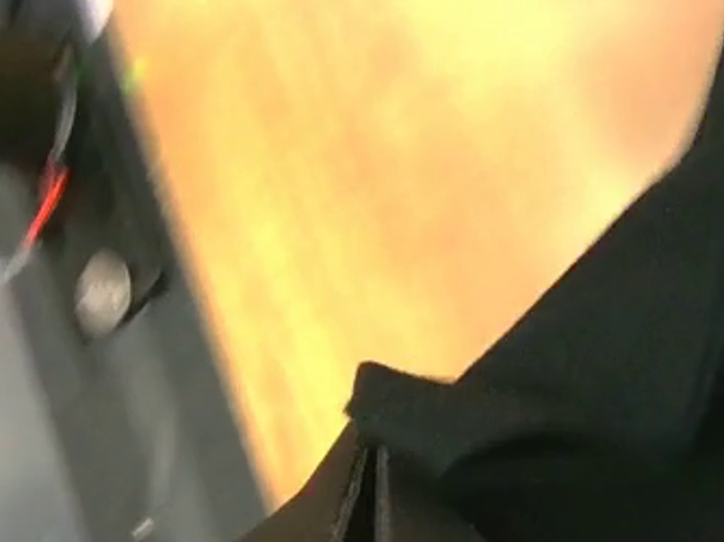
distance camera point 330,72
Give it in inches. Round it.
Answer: Its depth is about 10 in.
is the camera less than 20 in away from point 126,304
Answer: Yes
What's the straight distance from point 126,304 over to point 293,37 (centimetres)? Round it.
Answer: About 12 cm, straight-line.
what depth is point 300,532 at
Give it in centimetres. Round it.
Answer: Around 9 cm.
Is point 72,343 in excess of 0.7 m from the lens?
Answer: No
